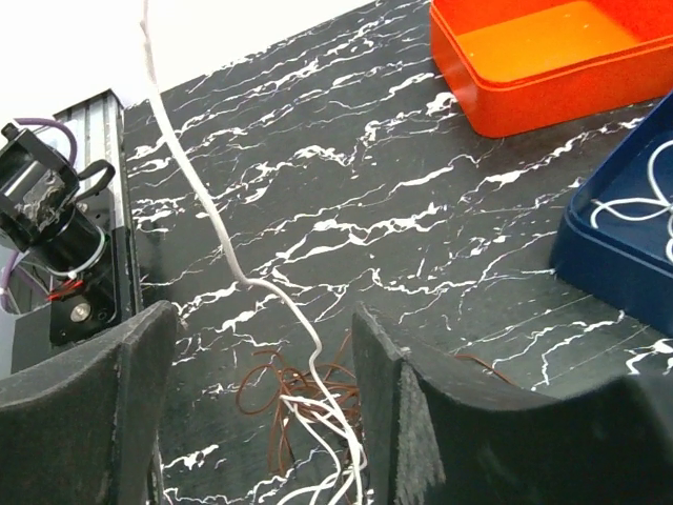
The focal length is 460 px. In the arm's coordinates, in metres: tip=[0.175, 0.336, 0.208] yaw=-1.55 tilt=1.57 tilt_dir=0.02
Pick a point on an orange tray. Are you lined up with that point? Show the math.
Orange tray: at (511, 105)
Where the gripper would land if it went straight down: (353, 468)
Gap right in the picture ≈ 0.178 m
Gap up in the picture ≈ 0.270 m
Picture right, in the arm's axes = (cos(yaw), sin(yaw)) = (cos(-1.55), sin(-1.55)) = (0.021, -1.000)
Picture up, in the arm's axes = (-sin(yaw), cos(yaw)) = (1.000, 0.021)
Move = gap right × picture right + gap up × picture up = 0.178 × (0.021, -1.000) + 0.270 × (1.000, 0.021) = (0.274, -0.172) m
Target = tip + move = (0.175, 0.336) + (0.274, -0.172) = (0.449, 0.164) m
Distance to move = √(0.274² + (-0.172)²) = 0.324 m
Lined up (within 0.02 m)? 0.324 ≥ 0.02, so no
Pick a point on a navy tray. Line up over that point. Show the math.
Navy tray: at (617, 285)
Where the gripper would land if it went straight down: (353, 468)
Gap right in the picture ≈ 0.187 m
Gap up in the picture ≈ 0.087 m
Picture right, in the arm's axes = (cos(yaw), sin(yaw)) = (cos(-1.55), sin(-1.55)) = (0.021, -1.000)
Picture up, in the arm's axes = (-sin(yaw), cos(yaw)) = (1.000, 0.021)
Move = gap right × picture right + gap up × picture up = 0.187 × (0.021, -1.000) + 0.087 × (1.000, 0.021) = (0.091, -0.185) m
Target = tip + move = (0.175, 0.336) + (0.091, -0.185) = (0.266, 0.151) m
Distance to move = √(0.091² + (-0.185)²) = 0.206 m
Lined up before the move (within 0.02 m)? 0.206 ≥ 0.02, so no
